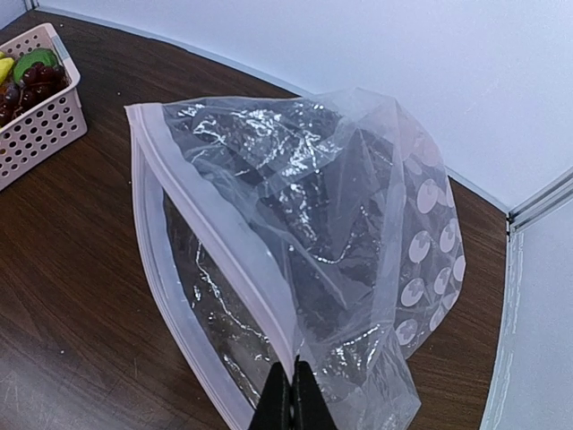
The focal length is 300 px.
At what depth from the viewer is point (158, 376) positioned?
0.223 meters

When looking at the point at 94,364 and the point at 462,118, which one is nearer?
the point at 94,364

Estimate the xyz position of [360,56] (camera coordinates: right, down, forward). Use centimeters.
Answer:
(9.3, -21.0, 36.4)

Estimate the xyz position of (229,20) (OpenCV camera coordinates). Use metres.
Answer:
(-0.092, -0.288, 0.384)

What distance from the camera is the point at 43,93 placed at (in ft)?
0.821

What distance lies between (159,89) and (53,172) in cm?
18.1

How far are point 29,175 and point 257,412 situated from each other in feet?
1.247

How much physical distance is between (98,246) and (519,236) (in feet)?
1.967

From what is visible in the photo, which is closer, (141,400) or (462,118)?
(141,400)

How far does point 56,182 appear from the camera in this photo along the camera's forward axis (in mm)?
276

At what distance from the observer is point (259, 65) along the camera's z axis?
0.435 meters

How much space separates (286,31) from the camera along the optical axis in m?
0.373

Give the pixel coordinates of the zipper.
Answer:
(207, 243)

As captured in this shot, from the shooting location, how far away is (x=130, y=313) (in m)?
0.241

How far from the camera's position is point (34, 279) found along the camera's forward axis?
225 mm

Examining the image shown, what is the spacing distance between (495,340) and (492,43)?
1.225 feet

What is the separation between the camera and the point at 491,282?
0.349 metres

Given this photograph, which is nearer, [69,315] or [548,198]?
[69,315]
